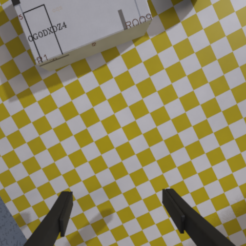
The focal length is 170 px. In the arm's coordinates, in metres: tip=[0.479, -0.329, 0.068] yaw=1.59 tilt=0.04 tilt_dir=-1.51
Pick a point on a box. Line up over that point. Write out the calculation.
Box: pixel (79, 27)
Where the gripper would land: (115, 174)
Gap right in the image: about -0.028 m
Gap up in the image: about 0.130 m
Image right, in the arm's axes = (cos(yaw), sin(yaw)) = (cos(1.59), sin(1.59)) = (-0.019, 1.000)
Image up, in the arm's axes = (-sin(yaw), cos(yaw)) = (-1.000, -0.019)
Move = gap right * image right + gap up * image up = -0.028 * (-0.019, 1.000) + 0.130 * (-1.000, -0.019) = (-0.129, -0.030) m
Goal = tip + move = (0.479, -0.329) + (-0.129, -0.030) = (0.350, -0.359) m
Length of the move = sqrt((-0.129)^2 + (-0.030)^2) = 0.132 m
Lined up before the move (within 0.02 m)? 0.132 >= 0.02, so no
